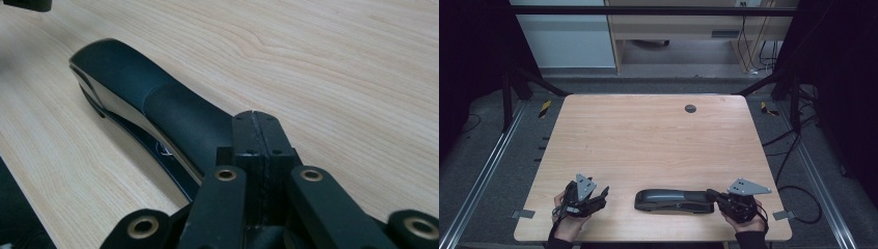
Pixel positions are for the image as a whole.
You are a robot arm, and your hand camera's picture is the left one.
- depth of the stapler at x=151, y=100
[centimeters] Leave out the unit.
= 17.2
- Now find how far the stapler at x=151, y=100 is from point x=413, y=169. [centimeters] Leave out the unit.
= 18.4
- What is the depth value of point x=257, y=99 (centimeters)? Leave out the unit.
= 23.1
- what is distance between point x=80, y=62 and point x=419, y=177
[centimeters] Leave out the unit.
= 26.1
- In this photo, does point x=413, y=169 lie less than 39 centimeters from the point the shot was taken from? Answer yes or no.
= Yes.
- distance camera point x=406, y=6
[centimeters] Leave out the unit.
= 28.2
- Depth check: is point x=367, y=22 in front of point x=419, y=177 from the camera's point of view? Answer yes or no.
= No.
